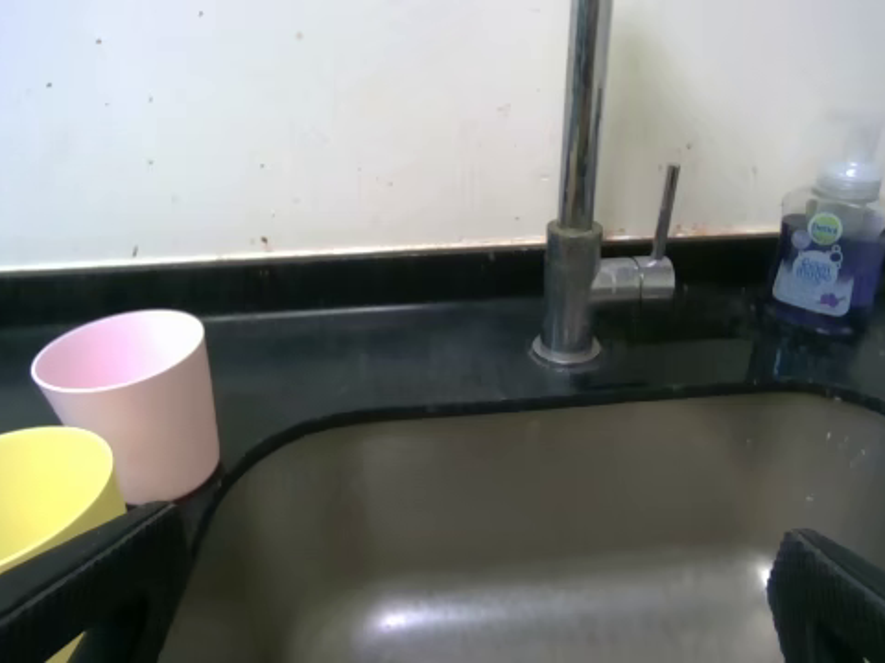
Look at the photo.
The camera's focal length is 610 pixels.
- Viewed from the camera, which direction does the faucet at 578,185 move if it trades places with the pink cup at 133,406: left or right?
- Left
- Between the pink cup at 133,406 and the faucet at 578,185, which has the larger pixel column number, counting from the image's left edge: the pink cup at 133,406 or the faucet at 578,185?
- The faucet
